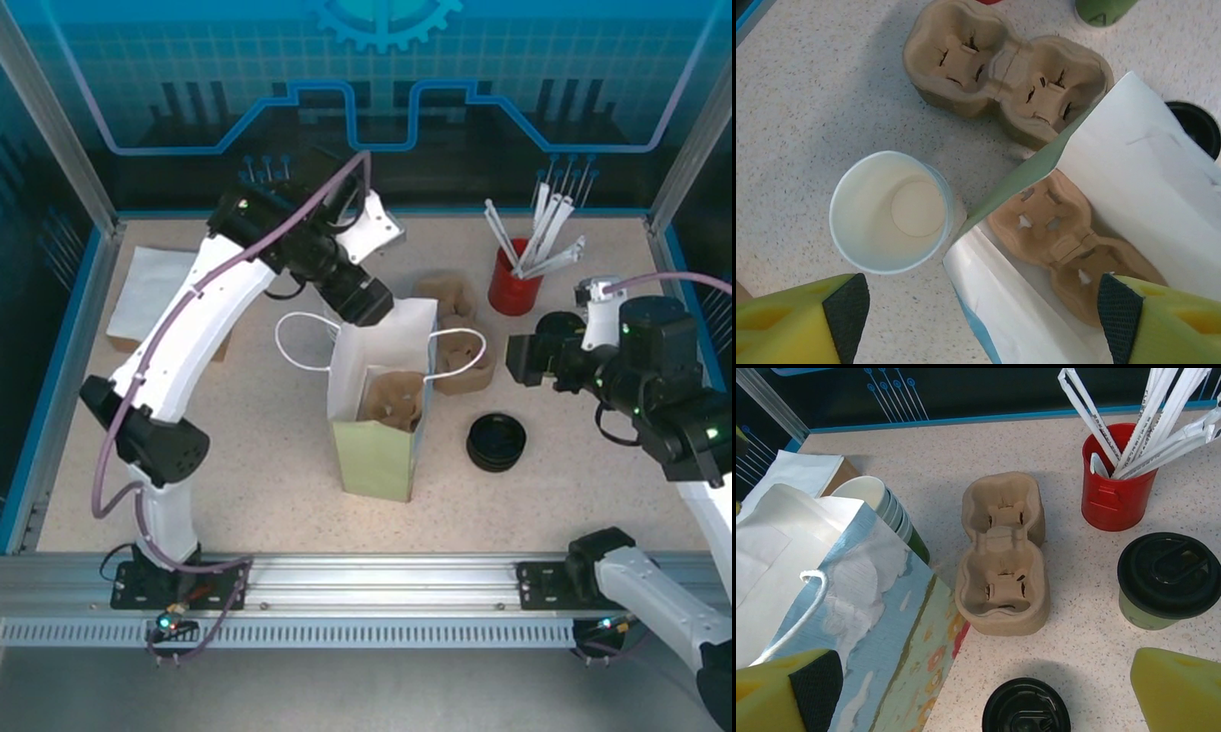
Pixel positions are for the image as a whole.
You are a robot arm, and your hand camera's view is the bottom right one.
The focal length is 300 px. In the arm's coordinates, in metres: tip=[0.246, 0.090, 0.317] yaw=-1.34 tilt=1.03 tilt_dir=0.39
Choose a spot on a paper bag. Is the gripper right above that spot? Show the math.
Paper bag: at (849, 595)
Where the gripper would land: (1048, 710)
Gap right in the picture: about -0.119 m
Gap up in the picture: about 0.066 m
Picture right, in the arm's axes = (cos(yaw), sin(yaw)) = (cos(-1.34), sin(-1.34)) = (0.229, -0.973)
Picture up, in the arm's axes = (-sin(yaw), cos(yaw)) = (0.973, 0.229)
Move = gap right * picture right + gap up * picture up = -0.119 * (0.229, -0.973) + 0.066 * (0.973, 0.229) = (0.037, 0.131) m
Target = tip + move = (0.246, 0.090) + (0.037, 0.131) = (0.283, 0.221) m
Distance to move = sqrt(0.037^2 + 0.131^2) = 0.136 m
Lined up (within 0.02 m)? 0.136 >= 0.02, so no
